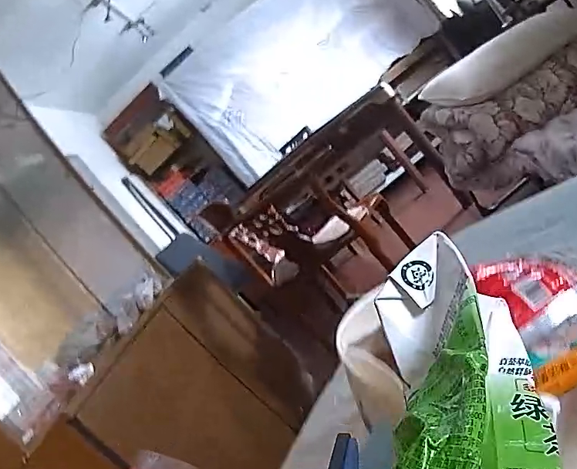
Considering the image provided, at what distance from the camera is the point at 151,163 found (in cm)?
397.0

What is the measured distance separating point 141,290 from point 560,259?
1.192 metres

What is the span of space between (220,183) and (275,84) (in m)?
0.925

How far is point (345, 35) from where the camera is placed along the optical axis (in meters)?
3.524

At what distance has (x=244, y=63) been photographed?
11.906 ft

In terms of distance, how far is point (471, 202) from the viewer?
7.209ft

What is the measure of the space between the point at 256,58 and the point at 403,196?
5.244ft

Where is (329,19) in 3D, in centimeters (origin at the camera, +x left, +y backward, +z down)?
(-23.5, -352.2, -171.8)

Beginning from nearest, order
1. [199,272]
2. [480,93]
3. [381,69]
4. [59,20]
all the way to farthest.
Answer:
[480,93]
[199,272]
[59,20]
[381,69]

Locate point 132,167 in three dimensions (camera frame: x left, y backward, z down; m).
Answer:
(1.370, -3.975, -0.611)

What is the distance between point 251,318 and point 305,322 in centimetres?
23.6

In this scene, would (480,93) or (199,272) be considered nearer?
(480,93)

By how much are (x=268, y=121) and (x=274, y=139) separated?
0.488 feet

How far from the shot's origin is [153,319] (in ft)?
3.901

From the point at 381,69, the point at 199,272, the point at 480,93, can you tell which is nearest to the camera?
the point at 480,93

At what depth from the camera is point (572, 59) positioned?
1.320 meters

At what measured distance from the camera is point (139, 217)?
139.79 inches

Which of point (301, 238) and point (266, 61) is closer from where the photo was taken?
point (301, 238)

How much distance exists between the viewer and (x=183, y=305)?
1.418 metres

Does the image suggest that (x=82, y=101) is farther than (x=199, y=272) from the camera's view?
Yes

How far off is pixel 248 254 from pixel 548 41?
1.306 metres

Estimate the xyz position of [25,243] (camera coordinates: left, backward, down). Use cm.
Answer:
(76.2, -121.8, -1.3)

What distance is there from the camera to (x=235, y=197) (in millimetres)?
3949
